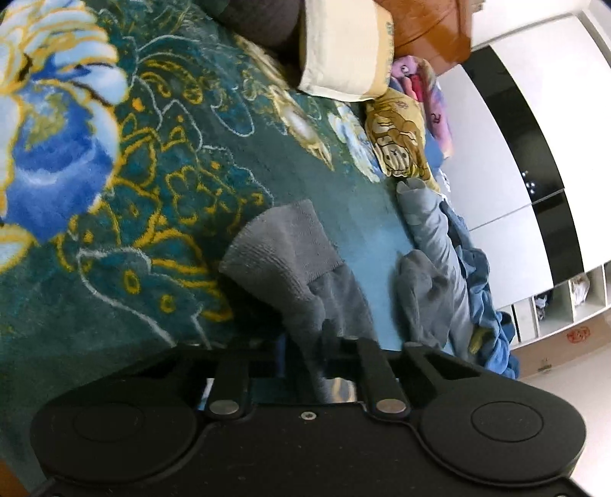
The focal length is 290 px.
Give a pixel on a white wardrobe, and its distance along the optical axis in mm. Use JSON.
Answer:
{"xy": [535, 134], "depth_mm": 1284}

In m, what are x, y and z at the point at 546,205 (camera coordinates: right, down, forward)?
(1.564, -0.325, 1.377)

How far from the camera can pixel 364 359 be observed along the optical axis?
8.4 cm

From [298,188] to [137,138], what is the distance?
0.535ft

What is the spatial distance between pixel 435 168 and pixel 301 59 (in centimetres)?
71.3

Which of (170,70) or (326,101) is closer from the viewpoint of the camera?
(170,70)

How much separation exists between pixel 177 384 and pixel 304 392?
109 mm

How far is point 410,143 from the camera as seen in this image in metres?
0.583

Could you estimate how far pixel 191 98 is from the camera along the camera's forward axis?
0.183 m

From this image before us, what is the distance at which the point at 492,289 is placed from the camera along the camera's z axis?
1.716m

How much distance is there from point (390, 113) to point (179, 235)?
0.609 m

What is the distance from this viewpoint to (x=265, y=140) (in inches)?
9.96

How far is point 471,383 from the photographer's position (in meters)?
0.063

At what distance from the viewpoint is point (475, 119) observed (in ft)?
4.761

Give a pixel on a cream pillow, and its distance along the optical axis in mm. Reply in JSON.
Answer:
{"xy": [344, 46], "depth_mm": 372}

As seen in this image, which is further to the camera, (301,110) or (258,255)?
(301,110)

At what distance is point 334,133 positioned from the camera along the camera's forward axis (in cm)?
43.0

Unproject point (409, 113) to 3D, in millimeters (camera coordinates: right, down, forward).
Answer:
(247, -348, 614)

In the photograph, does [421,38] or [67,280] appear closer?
[67,280]
